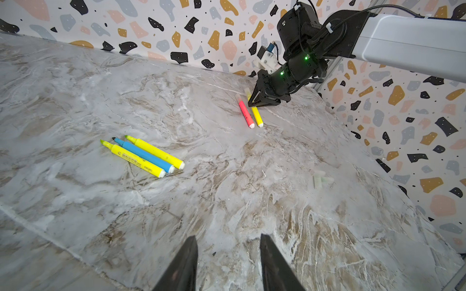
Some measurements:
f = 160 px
Would the yellow pen at (117, 149) need a longer hook than the pink pen at (246, 114) to pull it in to the camera?
Answer:
no
Would a leftward sideways sweep of the gripper, in the camera's view, be the direction that could clip the pink pen at (246, 114)?
Answer:
no
If the arm on the image's left takes whichever of the two is further left, which does it take, the yellow pen at (117, 149) or the pink pen at (246, 114)?
Answer:
the yellow pen
